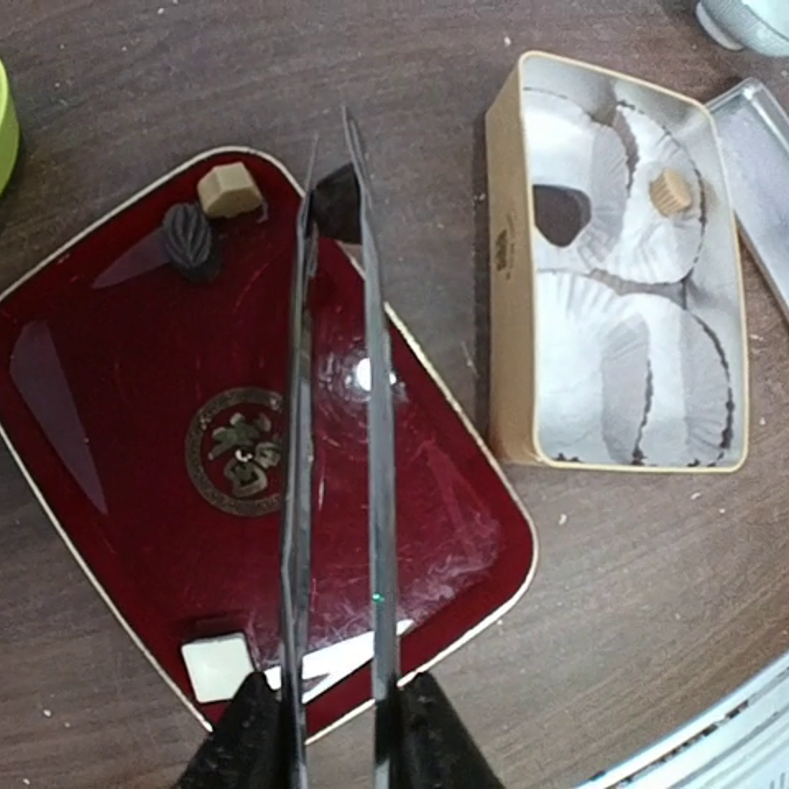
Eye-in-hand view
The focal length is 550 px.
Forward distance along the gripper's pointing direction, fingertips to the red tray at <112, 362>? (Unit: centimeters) I'd say 15.8 cm.
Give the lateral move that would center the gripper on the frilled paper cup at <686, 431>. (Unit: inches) About 7.0 in right, I think.
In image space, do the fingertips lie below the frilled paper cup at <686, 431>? Yes.
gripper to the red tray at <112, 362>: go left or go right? Pretty sure it's left.
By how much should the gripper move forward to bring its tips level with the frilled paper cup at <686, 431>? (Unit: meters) Around 0.156 m to go.
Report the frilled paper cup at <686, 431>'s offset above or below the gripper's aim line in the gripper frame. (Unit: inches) Shift 0.9 in down.
